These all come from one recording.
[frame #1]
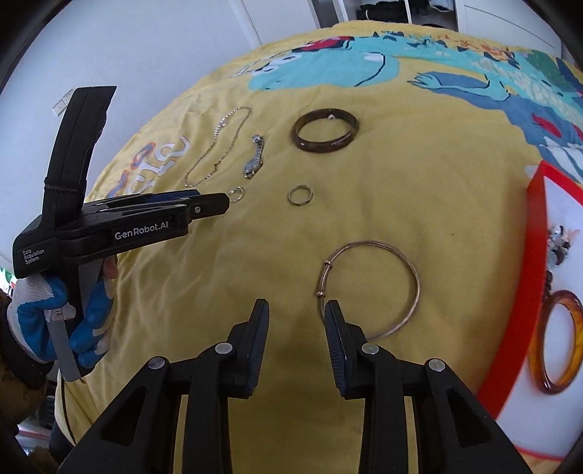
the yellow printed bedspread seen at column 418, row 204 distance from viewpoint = 14.7 cm.
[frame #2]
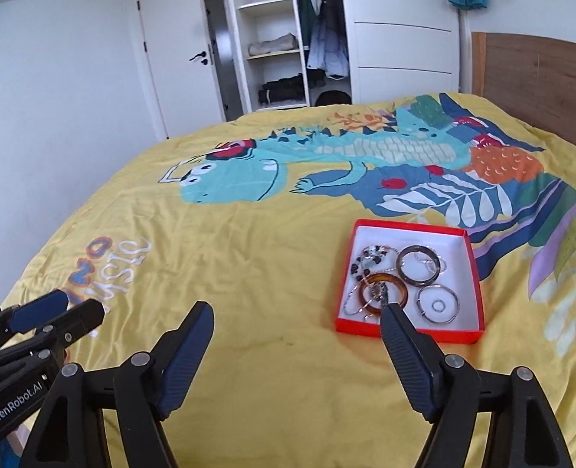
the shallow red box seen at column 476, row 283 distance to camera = 31.8 cm.
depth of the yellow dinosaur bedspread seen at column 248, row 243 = 51.3 cm.
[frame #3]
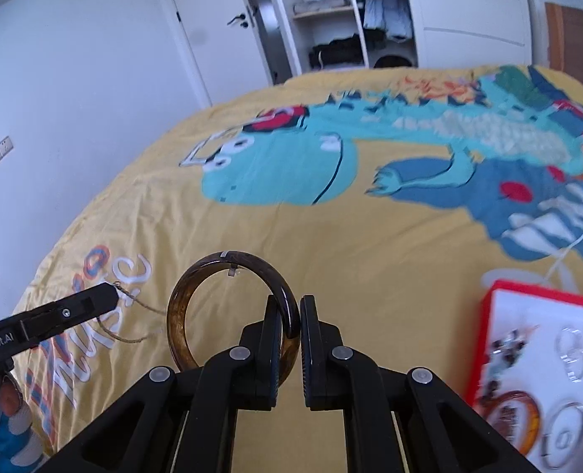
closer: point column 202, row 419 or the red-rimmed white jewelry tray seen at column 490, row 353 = Point column 202, row 419.
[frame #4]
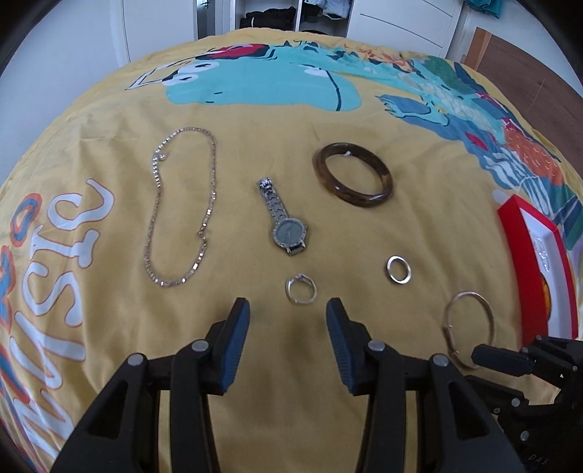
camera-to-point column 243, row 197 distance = 16.6 cm.
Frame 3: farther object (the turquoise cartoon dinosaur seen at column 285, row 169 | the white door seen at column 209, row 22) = The white door.
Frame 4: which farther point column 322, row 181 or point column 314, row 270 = Point column 322, row 181.
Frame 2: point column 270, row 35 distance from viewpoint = 166.5 cm.
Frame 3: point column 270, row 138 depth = 58.0 cm.
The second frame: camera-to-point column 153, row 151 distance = 122.2 cm.
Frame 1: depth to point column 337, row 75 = 29.1 cm.
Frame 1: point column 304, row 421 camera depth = 10.3 cm.
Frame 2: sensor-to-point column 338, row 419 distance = 24.0 cm.
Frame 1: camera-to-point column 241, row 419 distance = 11.1 cm.
